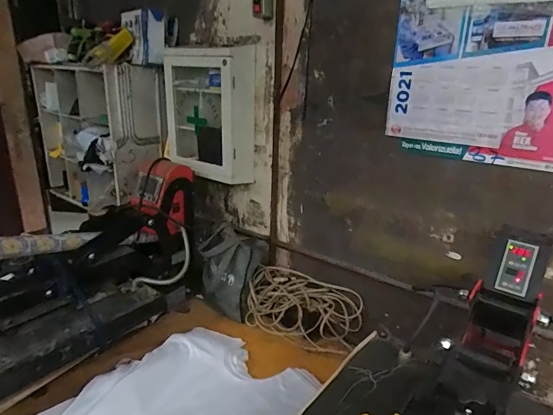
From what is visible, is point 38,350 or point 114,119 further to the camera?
point 114,119

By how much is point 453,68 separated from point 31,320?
1222mm

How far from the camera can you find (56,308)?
1033mm

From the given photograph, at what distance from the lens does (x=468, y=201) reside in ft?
2.979

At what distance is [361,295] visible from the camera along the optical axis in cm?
113.7

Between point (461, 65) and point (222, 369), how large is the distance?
37.00 inches

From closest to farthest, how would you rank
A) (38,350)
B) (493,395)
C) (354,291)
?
1. (493,395)
2. (38,350)
3. (354,291)

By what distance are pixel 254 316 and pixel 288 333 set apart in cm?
12.8

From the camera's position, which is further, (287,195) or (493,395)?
(287,195)

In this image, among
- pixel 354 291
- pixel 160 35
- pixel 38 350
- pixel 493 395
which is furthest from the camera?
pixel 160 35

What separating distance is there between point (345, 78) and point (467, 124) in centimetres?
32.4

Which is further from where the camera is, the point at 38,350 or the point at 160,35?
the point at 160,35

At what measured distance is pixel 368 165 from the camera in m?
1.041

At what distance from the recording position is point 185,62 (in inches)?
47.18

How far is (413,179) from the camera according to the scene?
0.980 m

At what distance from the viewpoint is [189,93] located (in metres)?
1.215

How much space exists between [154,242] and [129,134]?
39.2 cm

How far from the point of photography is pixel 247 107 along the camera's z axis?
119.1 cm

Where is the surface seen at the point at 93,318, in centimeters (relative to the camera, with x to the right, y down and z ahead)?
(-50.1, 30.2, 104.6)

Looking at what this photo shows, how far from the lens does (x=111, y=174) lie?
1421 millimetres

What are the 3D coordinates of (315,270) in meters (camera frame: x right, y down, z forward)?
(0.125, 0.203, 1.227)

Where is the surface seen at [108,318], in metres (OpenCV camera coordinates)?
(-0.448, 0.297, 1.021)

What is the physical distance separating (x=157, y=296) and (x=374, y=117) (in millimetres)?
771
